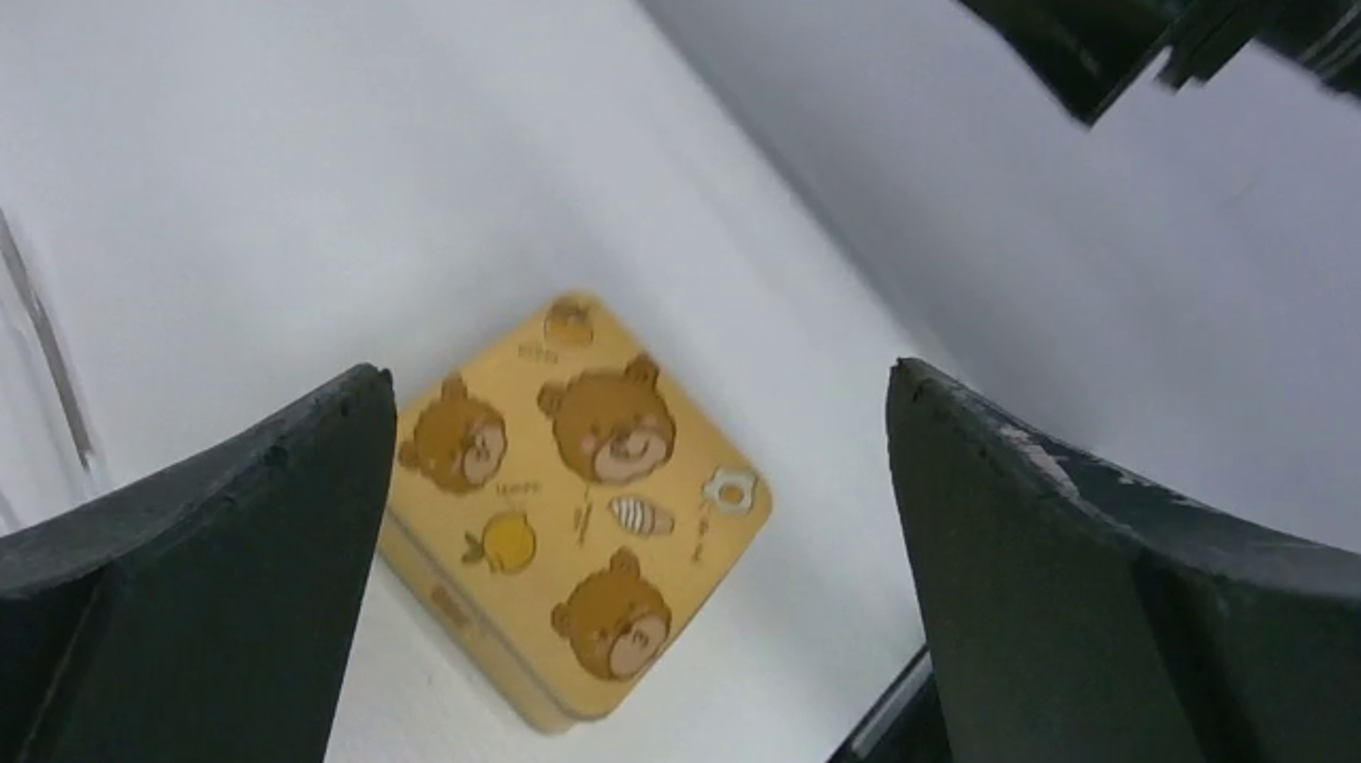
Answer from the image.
1. How wide does the gold tin at (x=581, y=506) measure (centimetres)? A rough figure will do. Say it as you would aloud.
eighteen centimetres
2. The gold tin at (x=581, y=506) is how far from the camera (centimetres)? A rough figure will do. Say it as you would aloud.
forty-nine centimetres
